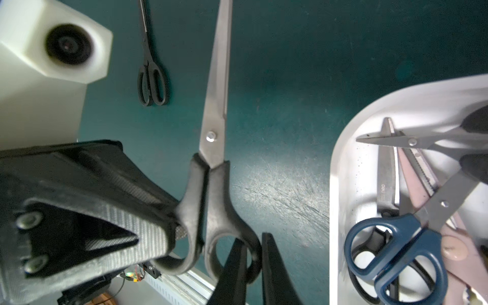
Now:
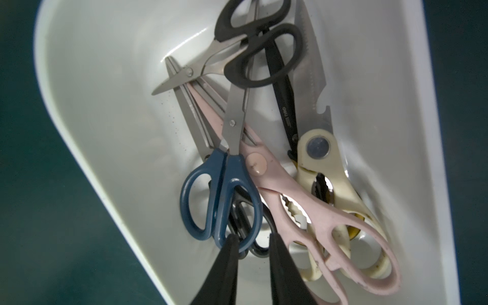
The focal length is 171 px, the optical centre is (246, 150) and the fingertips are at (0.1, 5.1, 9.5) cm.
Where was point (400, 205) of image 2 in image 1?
out of view
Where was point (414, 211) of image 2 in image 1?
out of view
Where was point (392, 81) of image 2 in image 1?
out of view
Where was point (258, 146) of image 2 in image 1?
[462, 234]
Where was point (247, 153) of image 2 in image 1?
[445, 234]
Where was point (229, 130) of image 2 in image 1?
[436, 207]
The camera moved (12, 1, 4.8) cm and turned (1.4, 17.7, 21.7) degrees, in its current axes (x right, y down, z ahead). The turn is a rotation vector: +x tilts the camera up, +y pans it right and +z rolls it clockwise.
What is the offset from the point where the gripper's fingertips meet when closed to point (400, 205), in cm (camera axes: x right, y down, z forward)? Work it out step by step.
In image 1: out of view, so can't triangulate
Depth by eye ≈ 9.8 cm
Right of the camera = (x - centre x) · depth / focal length = (400 - 246) · 9.8 / 171 = 8.8 cm
Down from the camera = (y - centre y) · depth / focal length = (205 - 150) · 9.8 / 171 = 3.2 cm
From the fingertips = (right, down, depth) - fingertips = (8.8, 3.2, 9.8) - (0.1, 5.1, 9.5) = (8.7, -1.9, 0.3) cm
Between the fingers? no
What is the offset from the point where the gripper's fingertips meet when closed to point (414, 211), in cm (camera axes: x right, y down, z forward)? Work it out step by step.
In image 1: out of view, so can't triangulate
Depth by eye ≈ 8.9 cm
Right of the camera ≈ 8.7 cm
Down from the camera ≈ 3.0 cm
From the fingertips = (right, down, depth) - fingertips = (8.7, 3.0, 8.9) - (0.1, 5.1, 9.5) = (8.6, -2.1, -0.6) cm
Between the fingers? no
